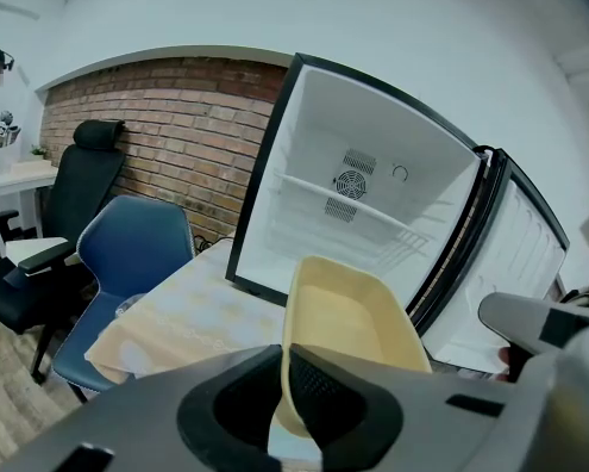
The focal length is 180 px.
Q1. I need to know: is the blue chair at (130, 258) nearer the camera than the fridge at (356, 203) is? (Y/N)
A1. N.

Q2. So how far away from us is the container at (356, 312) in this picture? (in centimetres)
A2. 18.2 centimetres.

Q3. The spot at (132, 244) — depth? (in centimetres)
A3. 49.5 centimetres.

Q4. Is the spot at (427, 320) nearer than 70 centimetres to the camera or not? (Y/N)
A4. Y.

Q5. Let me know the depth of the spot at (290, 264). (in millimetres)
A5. 499 millimetres.

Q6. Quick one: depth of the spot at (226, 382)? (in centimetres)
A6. 5.6 centimetres.

